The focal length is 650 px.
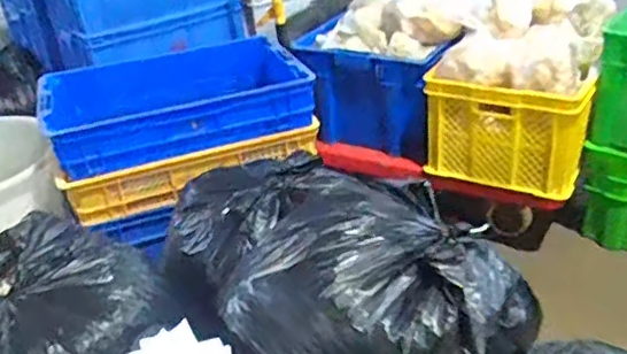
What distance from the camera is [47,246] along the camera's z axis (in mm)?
1137

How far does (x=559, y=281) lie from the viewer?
2033mm

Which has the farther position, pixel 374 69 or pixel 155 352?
pixel 374 69

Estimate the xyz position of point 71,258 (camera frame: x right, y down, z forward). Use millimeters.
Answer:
(-420, 141, 1125)

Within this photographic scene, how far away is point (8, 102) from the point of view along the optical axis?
7.763 feet

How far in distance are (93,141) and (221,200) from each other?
0.452m

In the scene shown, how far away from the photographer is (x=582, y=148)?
67.04 inches

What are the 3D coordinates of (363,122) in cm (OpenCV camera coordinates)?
(15.0, -16.4, 194.6)

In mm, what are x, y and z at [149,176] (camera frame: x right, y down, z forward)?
(-397, -1, 1569)

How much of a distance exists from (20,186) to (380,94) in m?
1.010

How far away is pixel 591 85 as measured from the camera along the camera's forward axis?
61.22 inches

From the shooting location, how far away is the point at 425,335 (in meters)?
0.857

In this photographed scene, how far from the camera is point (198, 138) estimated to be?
1644 mm

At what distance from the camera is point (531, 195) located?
1.761 metres

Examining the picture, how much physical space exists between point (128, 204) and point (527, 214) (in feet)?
3.565

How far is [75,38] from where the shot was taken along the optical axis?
6.975 ft

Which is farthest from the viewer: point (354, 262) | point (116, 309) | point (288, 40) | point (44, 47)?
point (44, 47)

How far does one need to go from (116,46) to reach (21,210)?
0.703 meters

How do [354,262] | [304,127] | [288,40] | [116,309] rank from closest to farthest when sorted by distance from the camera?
[354,262], [116,309], [304,127], [288,40]

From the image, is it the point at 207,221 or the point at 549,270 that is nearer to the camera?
the point at 207,221

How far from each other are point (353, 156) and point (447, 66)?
45.8 centimetres

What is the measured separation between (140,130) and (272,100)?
1.107 feet

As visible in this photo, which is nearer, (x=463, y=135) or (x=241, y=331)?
(x=241, y=331)
